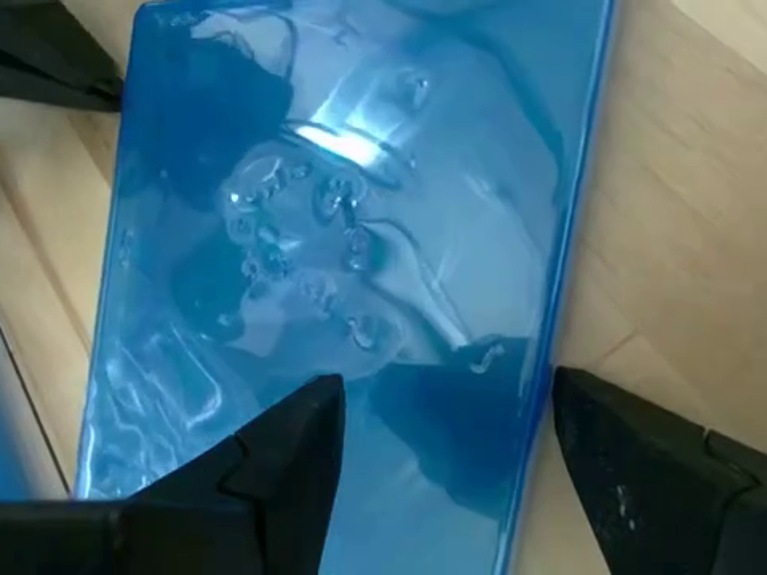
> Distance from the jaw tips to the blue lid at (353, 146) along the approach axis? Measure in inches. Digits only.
1.2
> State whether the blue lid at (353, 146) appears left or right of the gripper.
left
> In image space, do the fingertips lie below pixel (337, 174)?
yes
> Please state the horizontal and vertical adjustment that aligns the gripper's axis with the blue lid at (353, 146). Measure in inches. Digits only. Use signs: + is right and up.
[-0.8, 1.8]
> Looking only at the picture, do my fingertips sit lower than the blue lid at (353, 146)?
yes
